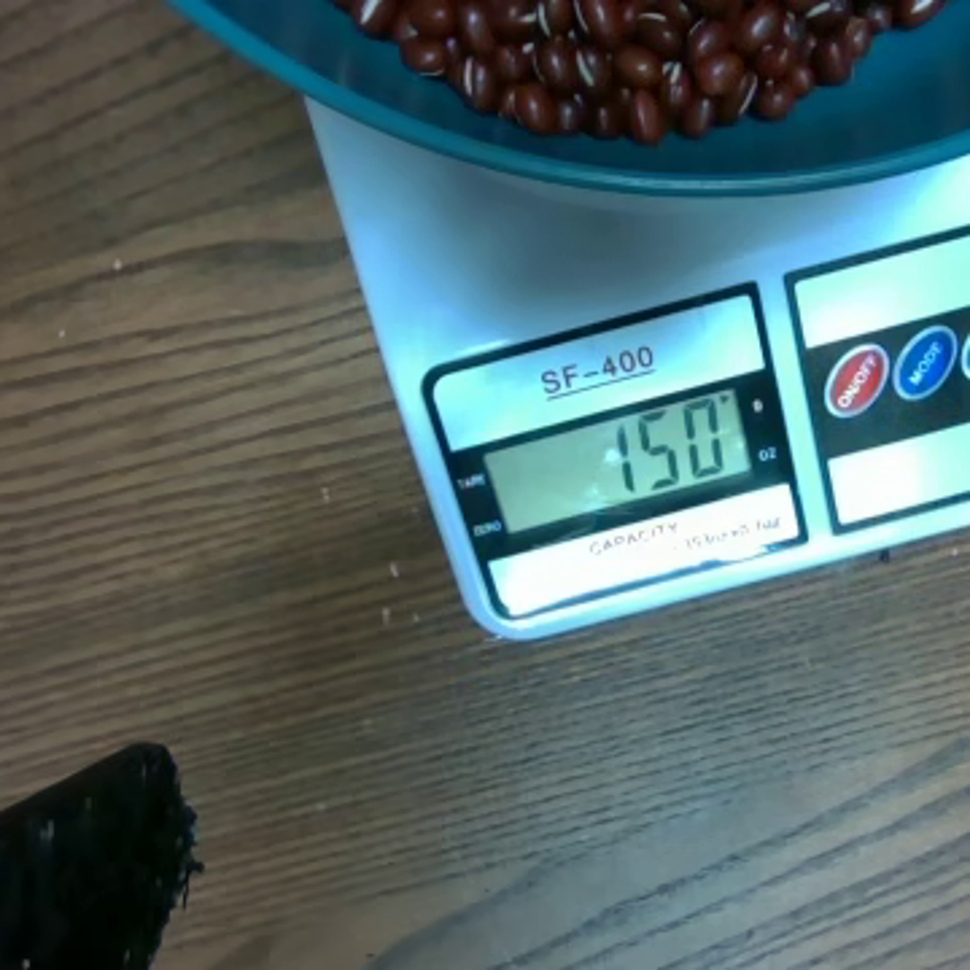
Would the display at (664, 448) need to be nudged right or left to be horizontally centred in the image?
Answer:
left
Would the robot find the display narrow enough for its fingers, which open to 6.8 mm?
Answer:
no
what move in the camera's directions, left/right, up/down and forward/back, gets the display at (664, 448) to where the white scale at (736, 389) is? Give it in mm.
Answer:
right 14 mm, then up 12 mm, then back 3 mm
